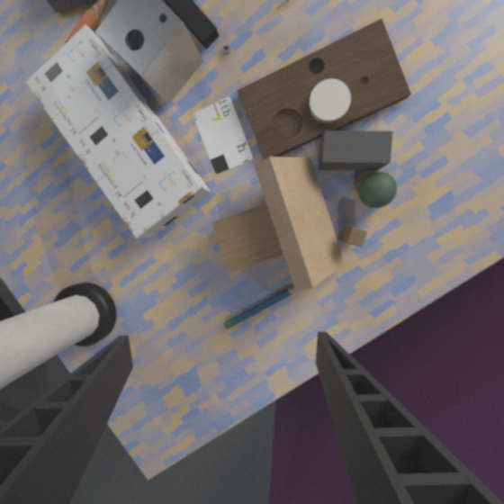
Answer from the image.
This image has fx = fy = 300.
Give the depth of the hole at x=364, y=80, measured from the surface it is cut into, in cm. 0.3 centimetres
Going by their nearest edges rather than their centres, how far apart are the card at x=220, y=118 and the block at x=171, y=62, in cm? 3.4 centimetres
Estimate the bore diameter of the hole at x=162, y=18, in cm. 0.9 centimetres
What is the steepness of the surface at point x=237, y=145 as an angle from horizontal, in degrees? 0 deg
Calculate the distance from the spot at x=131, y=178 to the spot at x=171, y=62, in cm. 14.1 centimetres
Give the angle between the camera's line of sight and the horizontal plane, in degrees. 81 deg
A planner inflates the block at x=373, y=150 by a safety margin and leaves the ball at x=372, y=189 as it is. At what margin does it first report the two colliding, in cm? 0.5 centimetres
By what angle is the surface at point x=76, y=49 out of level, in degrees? 0 deg
